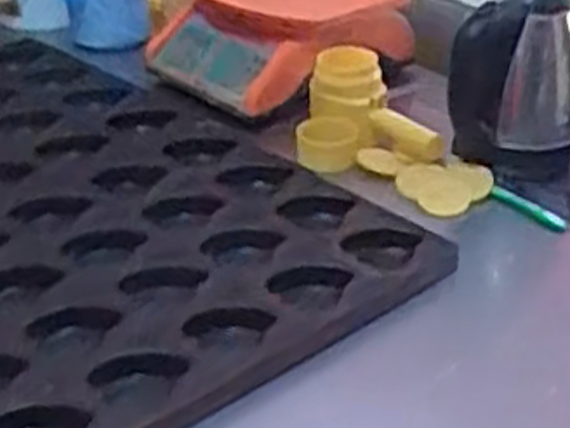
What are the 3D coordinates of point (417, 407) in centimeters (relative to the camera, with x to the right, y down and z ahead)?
(12.1, 17.7, 97.6)

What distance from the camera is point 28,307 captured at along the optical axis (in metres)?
1.048

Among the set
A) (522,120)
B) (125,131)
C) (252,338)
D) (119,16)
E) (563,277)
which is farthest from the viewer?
(119,16)

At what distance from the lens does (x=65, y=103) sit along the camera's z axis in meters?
1.460

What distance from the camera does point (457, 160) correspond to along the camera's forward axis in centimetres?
125.5

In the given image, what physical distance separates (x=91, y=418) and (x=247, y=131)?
541 mm

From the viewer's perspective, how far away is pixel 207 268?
1108 millimetres

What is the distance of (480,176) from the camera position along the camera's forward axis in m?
1.239

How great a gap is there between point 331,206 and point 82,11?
61.3 cm

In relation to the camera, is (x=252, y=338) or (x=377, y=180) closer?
(x=252, y=338)

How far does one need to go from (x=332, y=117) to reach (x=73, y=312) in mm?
434

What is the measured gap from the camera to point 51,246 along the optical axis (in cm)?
114.4

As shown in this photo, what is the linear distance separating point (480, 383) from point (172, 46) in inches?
29.69

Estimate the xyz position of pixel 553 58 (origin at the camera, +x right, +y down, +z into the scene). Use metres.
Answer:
(0.320, -0.185, 1.288)

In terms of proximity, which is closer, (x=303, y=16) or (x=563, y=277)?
(x=563, y=277)

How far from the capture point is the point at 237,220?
1.166 m

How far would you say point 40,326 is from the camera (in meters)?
1.008

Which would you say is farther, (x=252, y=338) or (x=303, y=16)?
(x=303, y=16)

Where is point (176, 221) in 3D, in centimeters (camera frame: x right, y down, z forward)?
(-11.5, 0.9, 118.2)

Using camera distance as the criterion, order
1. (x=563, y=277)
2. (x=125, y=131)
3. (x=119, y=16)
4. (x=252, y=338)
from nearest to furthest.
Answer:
(x=252, y=338)
(x=563, y=277)
(x=125, y=131)
(x=119, y=16)

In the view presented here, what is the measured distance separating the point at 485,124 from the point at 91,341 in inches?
21.45

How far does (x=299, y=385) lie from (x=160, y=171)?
0.378 m

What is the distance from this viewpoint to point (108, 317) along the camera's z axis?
1032 millimetres
